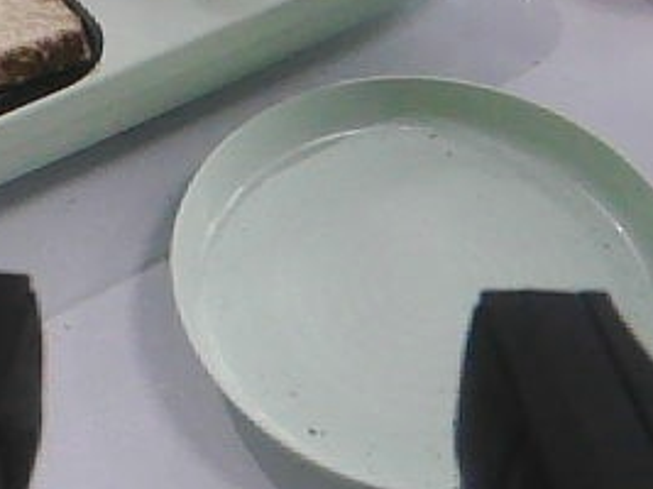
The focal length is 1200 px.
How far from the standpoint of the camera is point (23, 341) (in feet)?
0.345

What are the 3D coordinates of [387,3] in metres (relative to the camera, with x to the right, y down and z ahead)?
(0.027, -0.103, 0.507)

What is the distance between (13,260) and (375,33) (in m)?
0.196

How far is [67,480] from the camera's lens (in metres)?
0.392

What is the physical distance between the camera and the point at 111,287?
440 millimetres

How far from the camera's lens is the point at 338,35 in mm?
535

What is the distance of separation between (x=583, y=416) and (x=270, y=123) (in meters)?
0.381

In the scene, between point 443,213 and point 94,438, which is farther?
point 443,213

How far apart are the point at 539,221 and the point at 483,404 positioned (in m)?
0.363

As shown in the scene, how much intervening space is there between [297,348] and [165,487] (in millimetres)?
65

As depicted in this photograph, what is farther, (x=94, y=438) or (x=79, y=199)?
(x=79, y=199)

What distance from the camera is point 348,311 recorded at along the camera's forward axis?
43.3cm

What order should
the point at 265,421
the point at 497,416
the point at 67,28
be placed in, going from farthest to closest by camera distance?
the point at 67,28
the point at 265,421
the point at 497,416

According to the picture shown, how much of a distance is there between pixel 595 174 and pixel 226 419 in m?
0.174

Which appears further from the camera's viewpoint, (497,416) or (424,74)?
(424,74)

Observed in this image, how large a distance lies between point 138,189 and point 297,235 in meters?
0.068

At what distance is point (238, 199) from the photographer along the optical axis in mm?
460

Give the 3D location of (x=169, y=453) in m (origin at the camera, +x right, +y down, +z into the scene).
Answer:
(-0.051, 0.067, 0.400)

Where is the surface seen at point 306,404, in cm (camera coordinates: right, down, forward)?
(-0.7, 5.2, 40.6)

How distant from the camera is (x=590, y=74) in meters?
0.531

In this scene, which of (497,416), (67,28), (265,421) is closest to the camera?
(497,416)

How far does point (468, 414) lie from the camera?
115 mm

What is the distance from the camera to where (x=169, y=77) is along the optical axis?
447mm
